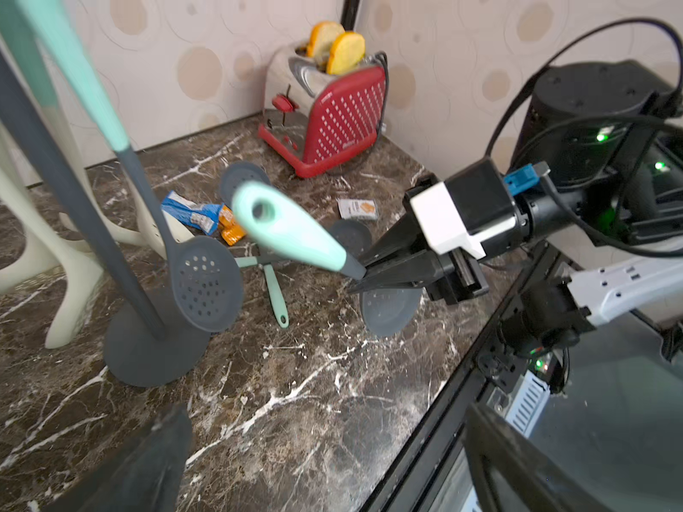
From point x=372, y=427 to the skimmer near x=290, y=234 it is 38 cm.
Given point x=296, y=332 and the skimmer near x=290, y=234, the farther one from the lens is point x=296, y=332.
Looking through the camera, point x=365, y=282 is about 24 cm away.
The depth of point x=66, y=408 is 33 cm.
The 3D distance between point x=665, y=367 and point x=583, y=286 comes to 38 cm.
From the lens, point x=222, y=198 is about 53 cm away.
Measured from the camera, the closer of point x=583, y=286 and point x=665, y=367 is point x=583, y=286.
From point x=296, y=332 to point x=365, y=282 it is 25 cm.
